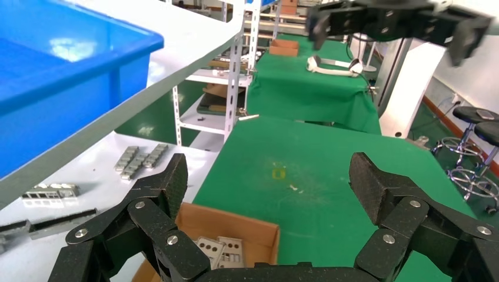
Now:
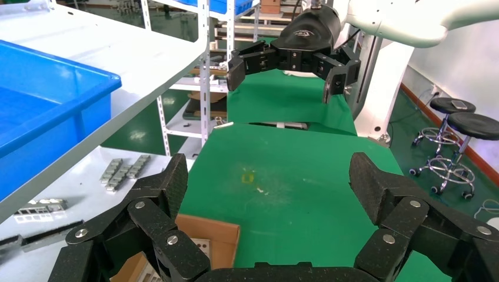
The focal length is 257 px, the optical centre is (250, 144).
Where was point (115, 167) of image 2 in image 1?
[131, 154]
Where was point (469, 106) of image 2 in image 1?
[495, 116]
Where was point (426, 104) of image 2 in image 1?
[447, 113]
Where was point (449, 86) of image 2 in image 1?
[472, 95]
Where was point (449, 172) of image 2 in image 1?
[472, 184]
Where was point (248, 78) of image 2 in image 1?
[268, 71]
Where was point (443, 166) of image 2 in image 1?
[466, 178]
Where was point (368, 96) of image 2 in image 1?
[390, 100]
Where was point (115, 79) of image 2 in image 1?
[157, 37]
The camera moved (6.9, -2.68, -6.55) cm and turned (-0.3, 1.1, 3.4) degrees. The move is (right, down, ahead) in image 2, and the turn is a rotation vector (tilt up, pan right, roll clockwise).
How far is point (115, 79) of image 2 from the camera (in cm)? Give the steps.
Same point in image 1: (157, 37)
Lens distortion: small
Without the rotation = (157, 37) rotated by (0.3, -1.1, -3.4) degrees = (145, 41)
Parallax in y = 41 - 79 = -38 px
Pixels from centre = 41 - 144 = -103 px
Depth = (focal length · move down - pixels from centre · move ahead) / parallax = (257 · (-2.68) - (-103) · (-6.55)) / (-38) = (-688.76 - 674.65) / (-38) = -1363.41 / (-38) = 35.9 cm
